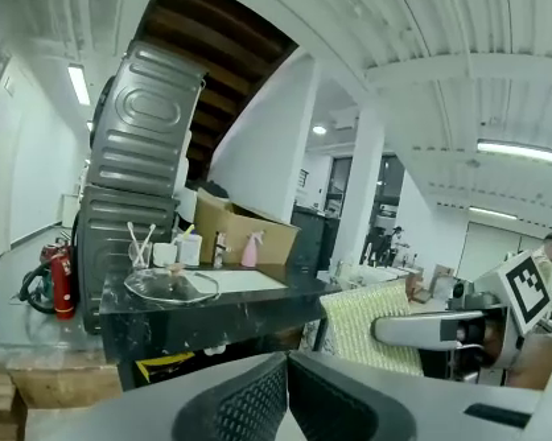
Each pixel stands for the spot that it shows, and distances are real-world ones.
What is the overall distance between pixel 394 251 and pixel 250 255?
17.248 feet

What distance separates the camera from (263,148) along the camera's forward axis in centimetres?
198.1

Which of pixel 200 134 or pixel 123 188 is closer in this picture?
pixel 123 188

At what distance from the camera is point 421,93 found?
1.822m

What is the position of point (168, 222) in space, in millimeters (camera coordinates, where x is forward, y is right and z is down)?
(1110, -636, -3)

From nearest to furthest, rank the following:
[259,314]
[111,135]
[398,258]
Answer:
[259,314] < [111,135] < [398,258]

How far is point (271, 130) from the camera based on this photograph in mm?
1937

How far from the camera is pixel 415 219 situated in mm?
5214

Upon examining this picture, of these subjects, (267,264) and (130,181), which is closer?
(130,181)

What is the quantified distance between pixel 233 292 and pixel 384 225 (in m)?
5.758

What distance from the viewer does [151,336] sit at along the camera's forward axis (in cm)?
41.2

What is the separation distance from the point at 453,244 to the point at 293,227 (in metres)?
6.181

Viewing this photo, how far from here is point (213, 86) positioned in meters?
1.940

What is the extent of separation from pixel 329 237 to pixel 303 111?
132.8 centimetres

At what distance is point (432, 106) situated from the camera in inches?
76.44

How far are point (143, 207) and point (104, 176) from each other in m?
0.265

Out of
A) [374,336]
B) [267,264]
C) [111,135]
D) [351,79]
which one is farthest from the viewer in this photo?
[351,79]

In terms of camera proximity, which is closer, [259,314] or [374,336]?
[374,336]

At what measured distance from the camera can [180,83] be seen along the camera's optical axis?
1.034m

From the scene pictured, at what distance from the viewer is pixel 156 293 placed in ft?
1.637

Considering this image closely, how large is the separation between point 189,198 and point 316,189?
13.867 ft

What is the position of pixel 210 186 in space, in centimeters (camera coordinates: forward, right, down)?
(186.7, -61.6, -32.9)

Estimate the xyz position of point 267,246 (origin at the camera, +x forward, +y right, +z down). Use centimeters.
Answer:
(125.3, -5.5, 16.2)
